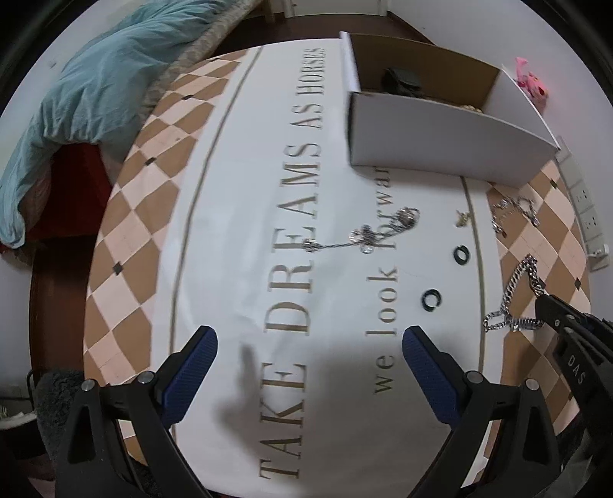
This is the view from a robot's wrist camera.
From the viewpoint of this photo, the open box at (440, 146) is 132 mm away.
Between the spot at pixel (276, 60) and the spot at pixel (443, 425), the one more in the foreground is the spot at pixel (443, 425).
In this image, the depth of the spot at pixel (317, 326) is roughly 141 mm.
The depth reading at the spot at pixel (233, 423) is 126 mm.
